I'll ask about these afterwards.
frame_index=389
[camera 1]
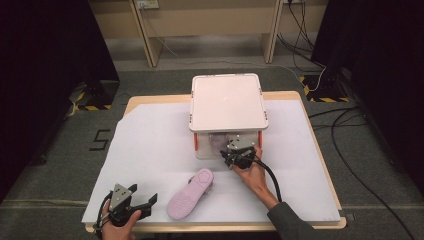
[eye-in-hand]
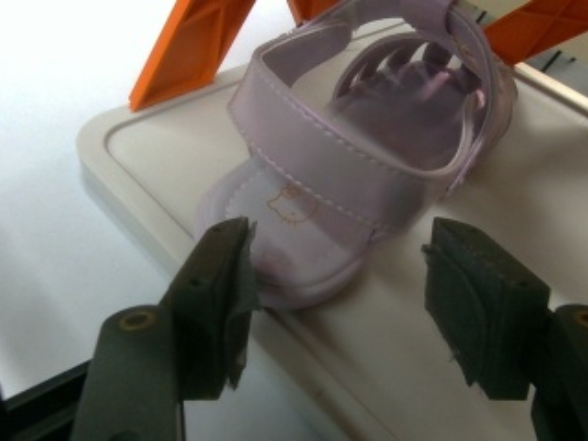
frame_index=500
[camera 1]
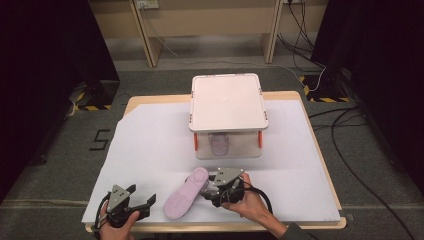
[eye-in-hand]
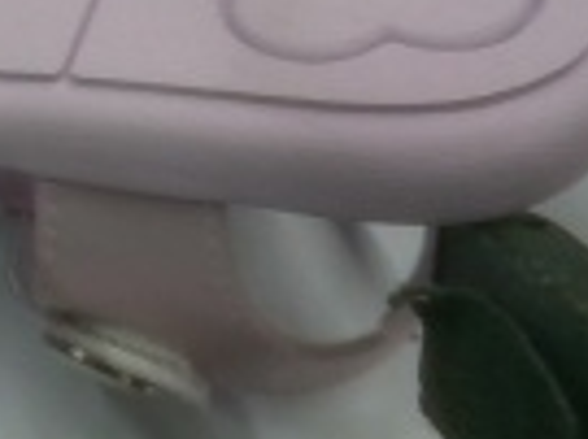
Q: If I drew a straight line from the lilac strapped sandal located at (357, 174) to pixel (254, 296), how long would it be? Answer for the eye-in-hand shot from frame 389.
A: 1.4 in
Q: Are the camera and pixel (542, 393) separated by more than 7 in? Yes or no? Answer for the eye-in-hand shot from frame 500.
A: no
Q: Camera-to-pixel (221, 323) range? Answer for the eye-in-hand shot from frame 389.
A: 2.8 in
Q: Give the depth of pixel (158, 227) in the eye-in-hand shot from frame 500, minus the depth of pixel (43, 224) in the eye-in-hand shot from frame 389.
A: -1.3 in
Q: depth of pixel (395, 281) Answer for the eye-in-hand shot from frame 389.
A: 5.5 in
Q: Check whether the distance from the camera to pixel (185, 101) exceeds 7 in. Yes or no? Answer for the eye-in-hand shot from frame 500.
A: no
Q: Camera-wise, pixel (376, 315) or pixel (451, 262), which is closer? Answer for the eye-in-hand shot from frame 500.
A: pixel (451, 262)
